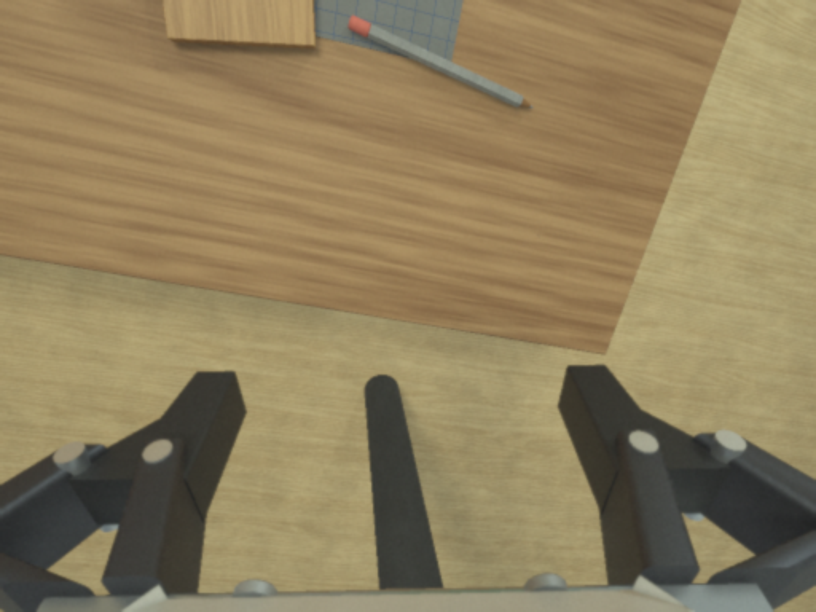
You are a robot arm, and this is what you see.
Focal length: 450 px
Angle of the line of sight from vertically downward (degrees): 20
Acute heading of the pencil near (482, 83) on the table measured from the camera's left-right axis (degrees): 21
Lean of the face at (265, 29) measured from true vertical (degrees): 90
